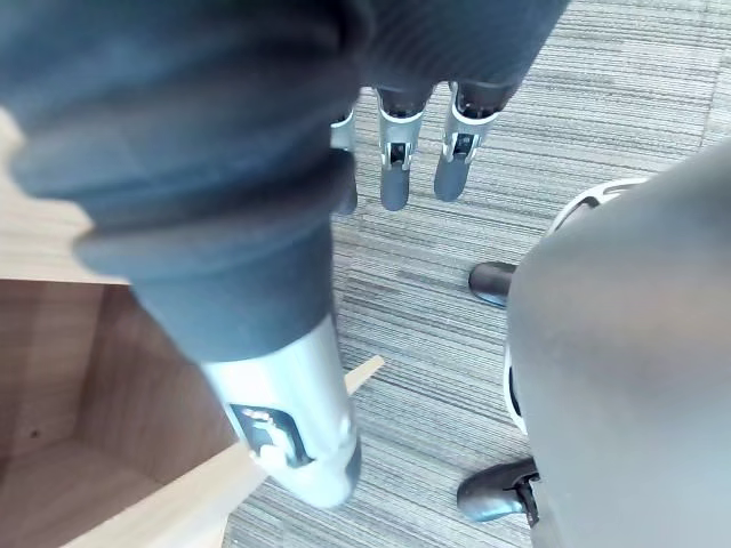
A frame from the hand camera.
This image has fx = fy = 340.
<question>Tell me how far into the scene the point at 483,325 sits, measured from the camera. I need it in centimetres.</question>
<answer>about 56.9 centimetres</answer>
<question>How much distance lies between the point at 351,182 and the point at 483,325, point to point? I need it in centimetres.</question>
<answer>about 54.9 centimetres</answer>
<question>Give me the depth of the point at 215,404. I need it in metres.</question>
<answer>about 0.615 metres</answer>
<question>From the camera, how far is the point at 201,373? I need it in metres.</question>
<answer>about 0.625 metres</answer>
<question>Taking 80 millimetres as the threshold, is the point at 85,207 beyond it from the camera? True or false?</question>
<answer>false</answer>
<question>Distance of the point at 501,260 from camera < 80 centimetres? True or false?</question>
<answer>true</answer>
